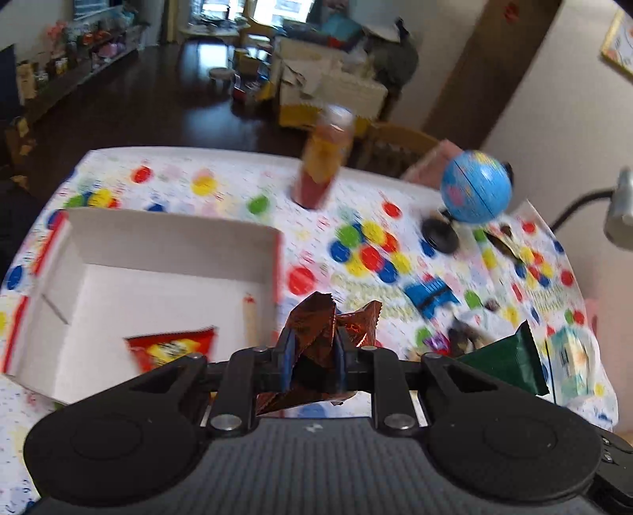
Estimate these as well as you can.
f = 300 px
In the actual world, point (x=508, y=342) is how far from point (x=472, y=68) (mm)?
2320 mm

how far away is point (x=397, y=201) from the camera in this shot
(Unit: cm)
61.5 cm

